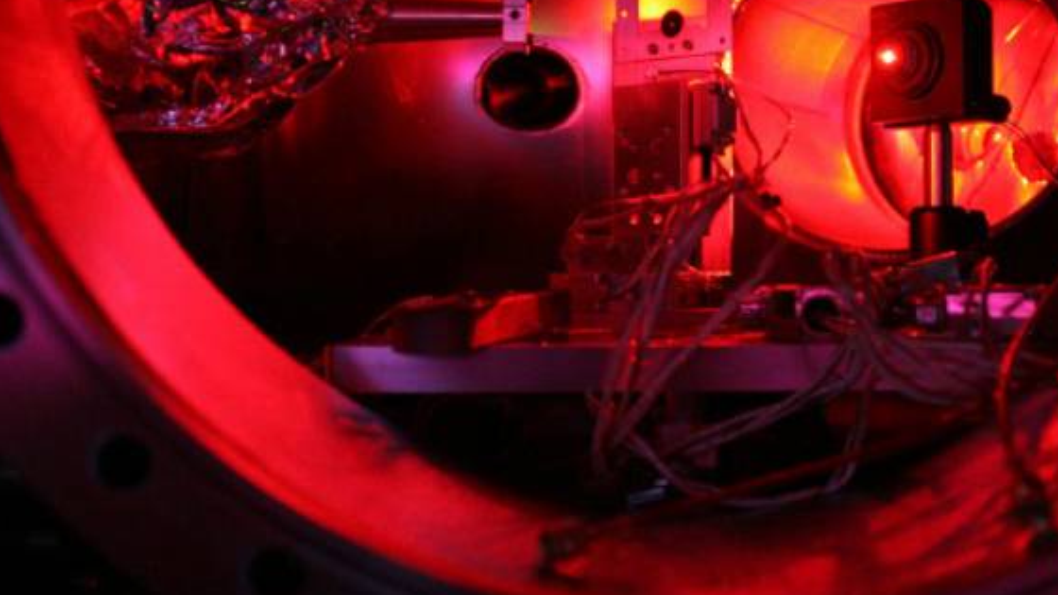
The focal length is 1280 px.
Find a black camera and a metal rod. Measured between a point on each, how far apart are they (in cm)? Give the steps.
Black camera: pixel (932, 63), depth ~ 50.5 cm
Metal rod: pixel (437, 19), depth ~ 52.6 cm
Gap in the image plane ~ 20.0 cm
Depth gap = 52.6 - 50.5 = 2.1 cm
Total distance = sqrt(gap in the image plane**2 + depth gap**2) = sqrt(20.0**2 + 2.1**2) = 20.1 cm
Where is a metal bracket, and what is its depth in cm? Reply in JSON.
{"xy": [669, 31], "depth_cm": 52.0}
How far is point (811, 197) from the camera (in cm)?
57.1
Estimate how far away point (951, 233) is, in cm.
49.1
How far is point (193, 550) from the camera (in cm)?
29.3
